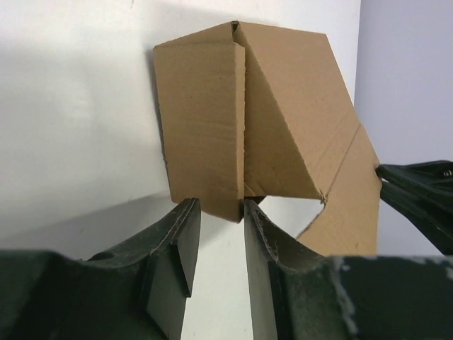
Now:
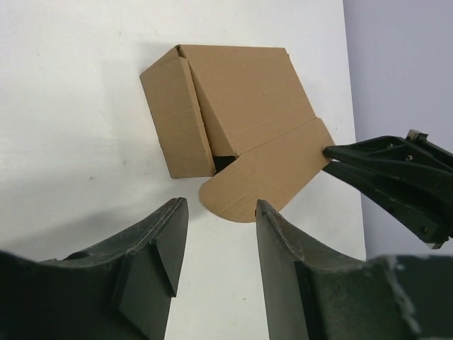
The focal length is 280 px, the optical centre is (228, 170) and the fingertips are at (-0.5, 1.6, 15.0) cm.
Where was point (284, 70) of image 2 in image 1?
[330, 64]
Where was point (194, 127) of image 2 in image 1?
[229, 154]
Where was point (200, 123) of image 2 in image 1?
[240, 150]
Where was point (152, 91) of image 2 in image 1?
[169, 80]
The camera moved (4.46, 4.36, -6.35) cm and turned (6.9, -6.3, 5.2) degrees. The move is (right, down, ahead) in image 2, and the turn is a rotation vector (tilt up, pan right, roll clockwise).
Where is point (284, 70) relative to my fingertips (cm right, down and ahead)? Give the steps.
In image 1: (330, 64)
Lens distortion: small
Corrected for the turn = (330, 64) rotated by (-6.9, 6.3, -5.2) degrees = (353, 87)
Shift in x = 353 - 284 = 69 px
Pixels from centre = 353 - 228 = 125 px
Depth = (focal length * move right - pixels from centre * move ahead) / shift = (280 * 4.46 - 125 * (-6.35)) / 69 = (1248.8 - (-793.75)) / 69 = 2042.55 / 69 = 29.6 cm
Right of the camera = (x - centre x) * depth / focal length = (284 - 228) * 29.6 / 280 = 5.9 cm
Down from the camera = (y - centre y) * depth / focal length = (70 - 170) * 29.6 / 280 = -10.6 cm
Offset = (right, down, depth) - fingertips = (5.9, -10.6, 29.6) - (-0.5, 1.6, 15.0) = (6.4, -12.2, 14.6) cm
Between the fingers? no
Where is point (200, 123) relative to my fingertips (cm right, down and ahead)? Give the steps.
In image 1: (240, 150)
Lens distortion: small
Corrected for the turn = (240, 150) rotated by (-6.9, 6.3, -5.2) degrees = (271, 181)
Shift in x = 271 - 200 = 71 px
Pixels from centre = 271 - 228 = 43 px
Depth = (focal length * move right - pixels from centre * move ahead) / shift = (280 * 4.46 - 43 * (-6.35)) / 71 = (1248.8 - (-273.05)) / 71 = 1521.85 / 71 = 21.4 cm
Right of the camera = (x - centre x) * depth / focal length = (200 - 228) * 21.4 / 280 = -2.1 cm
Down from the camera = (y - centre y) * depth / focal length = (123 - 170) * 21.4 / 280 = -3.6 cm
Offset = (right, down, depth) - fingertips = (-2.1, -3.6, 21.4) - (-0.5, 1.6, 15.0) = (-1.6, -5.2, 6.4) cm
Between the fingers? no
